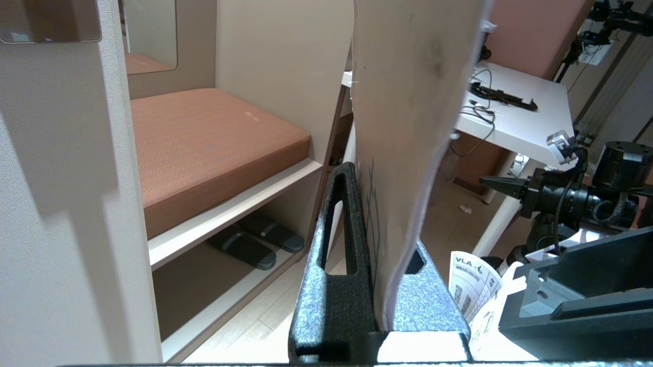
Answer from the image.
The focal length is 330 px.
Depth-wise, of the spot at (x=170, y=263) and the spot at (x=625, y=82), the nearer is the spot at (x=170, y=263).
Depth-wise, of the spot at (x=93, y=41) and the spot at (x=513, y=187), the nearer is the spot at (x=93, y=41).
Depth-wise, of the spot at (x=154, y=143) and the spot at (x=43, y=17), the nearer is the spot at (x=43, y=17).
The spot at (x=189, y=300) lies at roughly 958 mm from the camera.
